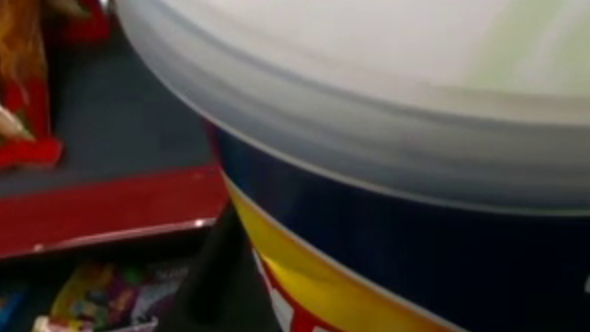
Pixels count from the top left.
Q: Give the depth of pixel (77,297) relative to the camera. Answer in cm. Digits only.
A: 90.0
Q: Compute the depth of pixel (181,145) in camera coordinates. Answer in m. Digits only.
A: 0.440
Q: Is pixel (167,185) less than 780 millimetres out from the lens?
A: Yes
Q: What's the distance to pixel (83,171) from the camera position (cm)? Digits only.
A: 45.0
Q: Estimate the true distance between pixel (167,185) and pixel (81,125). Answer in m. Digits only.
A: 0.099
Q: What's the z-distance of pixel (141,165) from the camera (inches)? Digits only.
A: 17.2
